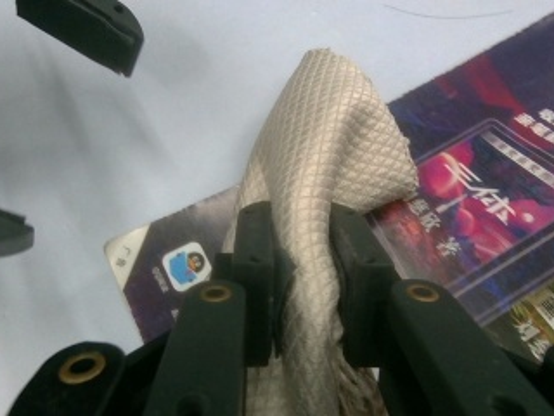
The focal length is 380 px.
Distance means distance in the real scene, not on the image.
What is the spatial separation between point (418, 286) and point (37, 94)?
0.606ft

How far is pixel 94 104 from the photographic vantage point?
16.4cm

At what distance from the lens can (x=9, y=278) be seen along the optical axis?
0.13m

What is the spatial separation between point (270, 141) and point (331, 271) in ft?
0.13

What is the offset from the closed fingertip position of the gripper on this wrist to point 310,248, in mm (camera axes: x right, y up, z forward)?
(3, -2, -35)

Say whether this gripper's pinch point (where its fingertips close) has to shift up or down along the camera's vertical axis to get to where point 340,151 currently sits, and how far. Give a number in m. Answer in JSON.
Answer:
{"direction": "up", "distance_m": 0.020}

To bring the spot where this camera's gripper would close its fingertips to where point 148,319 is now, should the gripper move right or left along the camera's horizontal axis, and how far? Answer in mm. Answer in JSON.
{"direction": "left", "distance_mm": 41}

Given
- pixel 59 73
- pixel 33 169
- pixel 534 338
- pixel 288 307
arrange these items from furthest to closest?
pixel 59 73 > pixel 33 169 > pixel 534 338 > pixel 288 307

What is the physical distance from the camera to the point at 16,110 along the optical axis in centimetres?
16.8

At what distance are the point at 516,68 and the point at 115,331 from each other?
167 millimetres

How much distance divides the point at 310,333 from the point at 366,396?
0.02 metres

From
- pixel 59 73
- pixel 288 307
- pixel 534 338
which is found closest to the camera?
pixel 288 307

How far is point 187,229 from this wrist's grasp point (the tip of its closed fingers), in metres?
0.03

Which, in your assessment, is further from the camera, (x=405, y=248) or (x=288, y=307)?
(x=405, y=248)

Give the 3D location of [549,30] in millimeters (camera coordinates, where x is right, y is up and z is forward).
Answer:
(102, 66, 144)

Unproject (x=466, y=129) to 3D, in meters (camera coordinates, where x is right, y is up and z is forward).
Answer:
(0.064, 0.027, 0.130)

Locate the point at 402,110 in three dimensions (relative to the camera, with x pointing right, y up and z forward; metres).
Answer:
(0.045, 0.035, 0.136)

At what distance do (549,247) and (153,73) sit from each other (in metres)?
0.16

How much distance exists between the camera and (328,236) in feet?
0.28

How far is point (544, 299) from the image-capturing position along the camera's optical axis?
10.4 centimetres

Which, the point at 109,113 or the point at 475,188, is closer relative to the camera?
the point at 475,188

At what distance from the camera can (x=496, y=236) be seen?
113mm

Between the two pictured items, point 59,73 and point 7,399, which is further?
point 59,73

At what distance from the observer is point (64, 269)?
0.426 feet

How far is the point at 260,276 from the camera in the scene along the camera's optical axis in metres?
0.07

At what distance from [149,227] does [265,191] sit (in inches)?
1.78

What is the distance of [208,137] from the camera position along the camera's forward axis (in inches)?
5.91
